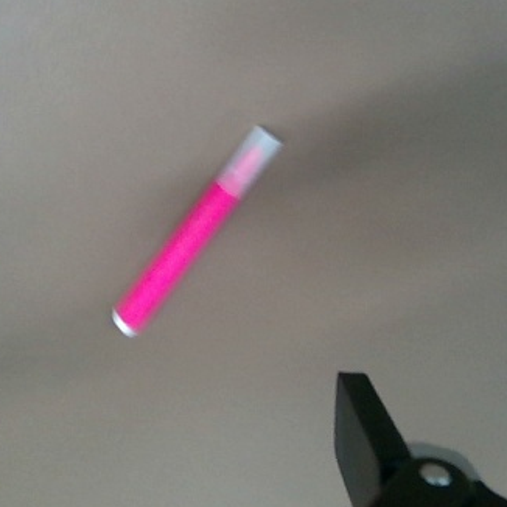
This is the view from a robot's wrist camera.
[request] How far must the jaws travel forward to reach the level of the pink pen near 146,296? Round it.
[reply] ~0.16 m
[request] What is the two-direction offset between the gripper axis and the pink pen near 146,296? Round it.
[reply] 0.02 m left; 0.03 m down
